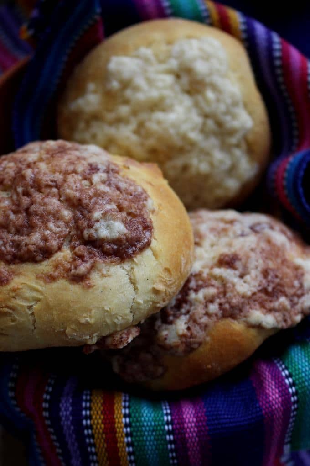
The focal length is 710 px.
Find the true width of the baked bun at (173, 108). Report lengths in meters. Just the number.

0.098

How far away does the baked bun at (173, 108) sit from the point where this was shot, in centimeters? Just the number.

33.0

